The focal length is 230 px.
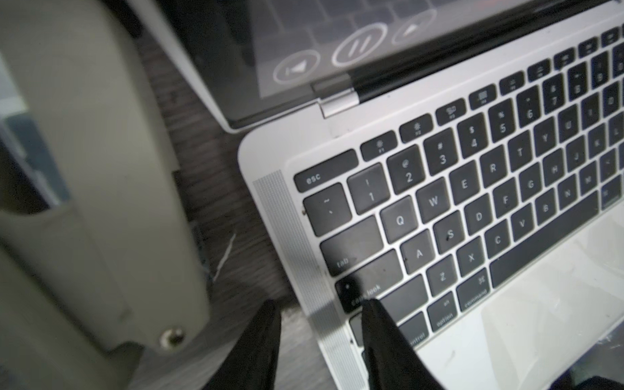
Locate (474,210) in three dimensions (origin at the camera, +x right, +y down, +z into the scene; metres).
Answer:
(0.081, 0.007, 0.112)

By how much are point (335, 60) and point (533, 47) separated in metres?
0.11

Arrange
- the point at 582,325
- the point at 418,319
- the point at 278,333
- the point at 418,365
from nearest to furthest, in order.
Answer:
the point at 418,365, the point at 278,333, the point at 418,319, the point at 582,325

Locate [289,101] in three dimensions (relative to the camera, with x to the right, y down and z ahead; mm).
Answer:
(-8, -31, 79)

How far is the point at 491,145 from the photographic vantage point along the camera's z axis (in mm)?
108

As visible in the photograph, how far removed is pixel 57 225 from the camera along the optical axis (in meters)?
0.06

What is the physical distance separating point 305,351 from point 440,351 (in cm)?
7.5

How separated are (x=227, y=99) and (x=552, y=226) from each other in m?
0.18

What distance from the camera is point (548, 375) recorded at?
157 millimetres

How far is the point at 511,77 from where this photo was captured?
0.341 feet

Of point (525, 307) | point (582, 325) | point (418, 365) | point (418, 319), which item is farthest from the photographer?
point (582, 325)

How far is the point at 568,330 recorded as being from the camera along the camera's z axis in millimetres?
154

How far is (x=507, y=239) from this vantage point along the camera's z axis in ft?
0.40

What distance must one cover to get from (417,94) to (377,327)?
8.6cm

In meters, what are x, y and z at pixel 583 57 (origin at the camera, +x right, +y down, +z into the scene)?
(0.147, -0.069, 0.115)

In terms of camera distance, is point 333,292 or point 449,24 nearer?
point 449,24

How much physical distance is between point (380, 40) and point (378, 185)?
0.05m

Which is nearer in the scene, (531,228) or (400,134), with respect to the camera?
(400,134)

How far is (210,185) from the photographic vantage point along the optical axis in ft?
0.26

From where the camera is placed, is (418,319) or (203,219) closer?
(203,219)

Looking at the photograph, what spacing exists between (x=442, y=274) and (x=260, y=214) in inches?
3.66

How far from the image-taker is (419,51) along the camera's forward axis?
0.273ft

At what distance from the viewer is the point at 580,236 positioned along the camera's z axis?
14.0 cm
